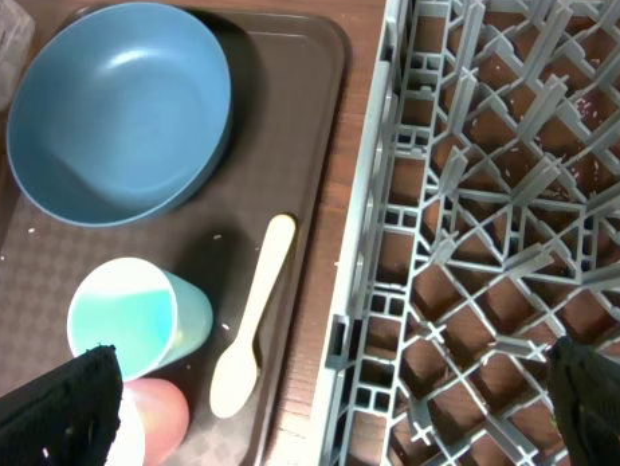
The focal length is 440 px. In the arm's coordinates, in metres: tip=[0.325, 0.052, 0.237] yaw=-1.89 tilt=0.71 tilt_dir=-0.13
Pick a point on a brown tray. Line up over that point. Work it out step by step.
Brown tray: pixel (200, 242)
Where the gripper would land: (378, 352)
Error right in the picture ≈ -0.147 m
Error up in the picture ≈ 0.086 m
Picture right, in the arm's axes = (cos(yaw), sin(yaw)) = (cos(-1.89), sin(-1.89)) = (-0.314, -0.949)
Picture up, in the arm's axes = (-sin(yaw), cos(yaw)) = (0.949, -0.314)
Move = error right × picture right + error up × picture up = -0.147 × (-0.314, -0.949) + 0.086 × (0.949, -0.314) = (0.128, 0.112) m
New position = tip + move = (0.325, 0.052) + (0.128, 0.112) = (0.453, 0.164) m
Length of the move = √(0.128² + 0.112²) = 0.170 m
Already lined up (within 0.02 m)? 0.170 ≥ 0.02, so no
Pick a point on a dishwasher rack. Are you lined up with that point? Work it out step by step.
Dishwasher rack: pixel (456, 271)
Where the gripper would land: (378, 352)
Error right in the picture ≈ 0.060 m
Error up in the picture ≈ 0.059 m
Picture right, in the arm's axes = (cos(yaw), sin(yaw)) = (cos(-1.89), sin(-1.89)) = (-0.314, -0.949)
Picture up, in the arm's axes = (-sin(yaw), cos(yaw)) = (0.949, -0.314)
Move = error right × picture right + error up × picture up = 0.060 × (-0.314, -0.949) + 0.059 × (0.949, -0.314) = (0.037, -0.075) m
New position = tip + move = (0.325, 0.052) + (0.037, -0.075) = (0.362, -0.023) m
Length of the move = √(0.037² + (-0.075)²) = 0.084 m
Lined up (within 0.02 m)? 0.084 ≥ 0.02, so no
